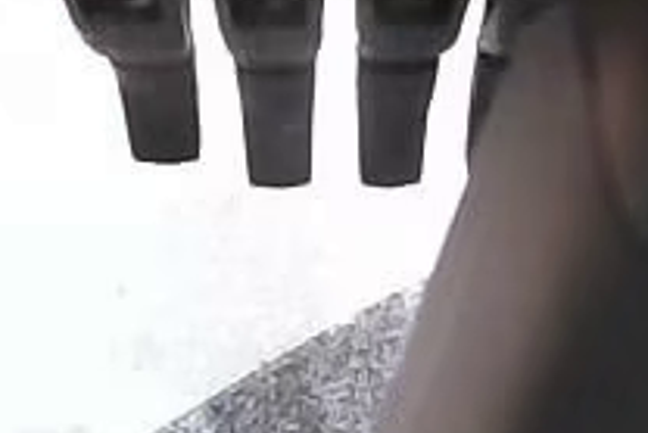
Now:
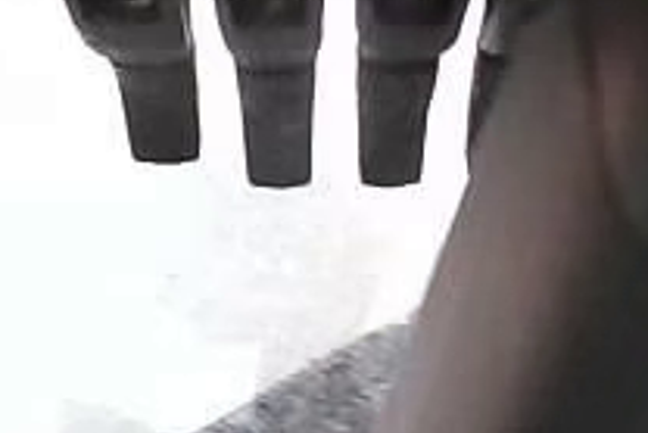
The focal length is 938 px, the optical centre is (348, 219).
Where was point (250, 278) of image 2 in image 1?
[199, 286]
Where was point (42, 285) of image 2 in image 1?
out of view
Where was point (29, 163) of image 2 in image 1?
out of view
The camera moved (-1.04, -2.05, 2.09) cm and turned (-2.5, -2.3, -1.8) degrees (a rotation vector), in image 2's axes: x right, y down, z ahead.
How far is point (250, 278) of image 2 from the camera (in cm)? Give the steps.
Match in image 1: (199, 286)
Lens distortion: small
Without the rotation = (199, 286) rotated by (2.5, 2.3, 1.8) degrees = (236, 241)
Disparity in y = 241 - 278 = -37 px
Pixels from centre = 241 - 219 = 22 px
Depth = (focal length * move down - pixels from centre * move ahead) / disparity = (938 * (-2.05) - 22 * 2.09) / (-37) = (-1922.9 - 45.98) / (-37) = -1968.88 / (-37) = 53.2 cm
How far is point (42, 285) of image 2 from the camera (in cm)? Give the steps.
Match in image 1: out of view, so can't triangulate
Depth by eye ~ 51.7 cm
